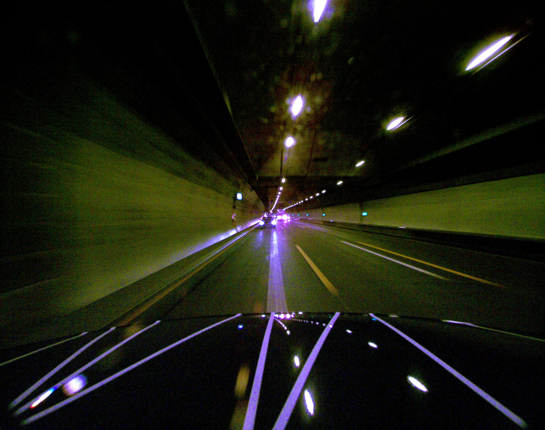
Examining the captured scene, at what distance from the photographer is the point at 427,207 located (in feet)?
49.7

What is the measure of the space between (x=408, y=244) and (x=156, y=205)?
1072cm

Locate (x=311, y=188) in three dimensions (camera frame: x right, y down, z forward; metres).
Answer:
(5.35, -4.10, 26.85)

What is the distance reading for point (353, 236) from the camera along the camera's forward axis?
42.1 ft

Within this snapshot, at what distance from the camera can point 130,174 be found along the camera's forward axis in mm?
4712

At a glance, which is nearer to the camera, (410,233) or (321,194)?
(410,233)

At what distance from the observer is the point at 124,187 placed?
4.61 m

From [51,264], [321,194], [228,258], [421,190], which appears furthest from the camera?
[321,194]

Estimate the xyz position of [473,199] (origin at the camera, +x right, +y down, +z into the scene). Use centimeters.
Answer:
(1211, -104, 1160)

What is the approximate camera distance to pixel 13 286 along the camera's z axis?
2.68 m

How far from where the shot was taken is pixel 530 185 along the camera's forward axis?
8970mm

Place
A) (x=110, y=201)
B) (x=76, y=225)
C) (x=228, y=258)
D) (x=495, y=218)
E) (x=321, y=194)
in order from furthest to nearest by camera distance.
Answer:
(x=321, y=194), (x=495, y=218), (x=228, y=258), (x=110, y=201), (x=76, y=225)

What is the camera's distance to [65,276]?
10.4ft

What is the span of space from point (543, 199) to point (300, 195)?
100ft

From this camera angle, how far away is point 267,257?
24.7 ft

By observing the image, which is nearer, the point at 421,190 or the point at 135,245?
the point at 135,245

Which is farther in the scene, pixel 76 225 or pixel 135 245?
pixel 135 245

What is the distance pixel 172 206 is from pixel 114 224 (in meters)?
2.57

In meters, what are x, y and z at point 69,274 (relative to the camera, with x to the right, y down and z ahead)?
(-3.47, 0.97, 3.26)

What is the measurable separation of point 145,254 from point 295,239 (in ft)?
28.5

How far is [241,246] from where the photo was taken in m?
10.6

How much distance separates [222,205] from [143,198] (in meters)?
8.30

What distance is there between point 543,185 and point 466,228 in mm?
4023
